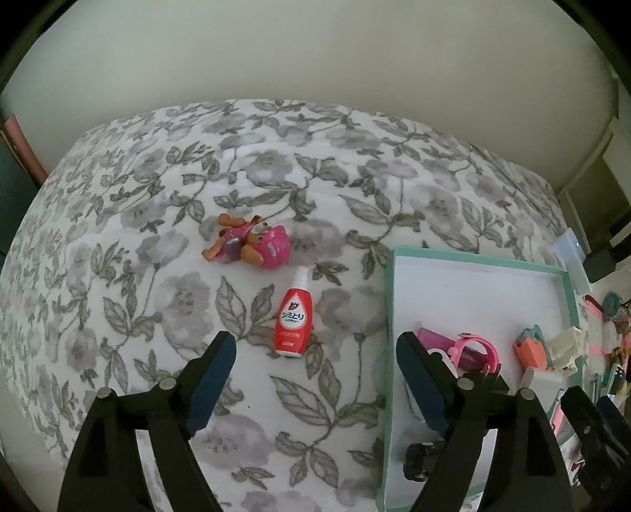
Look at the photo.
the red bottle major axis length (millimeters):
74
the red bottle est. width (millimeters):
26
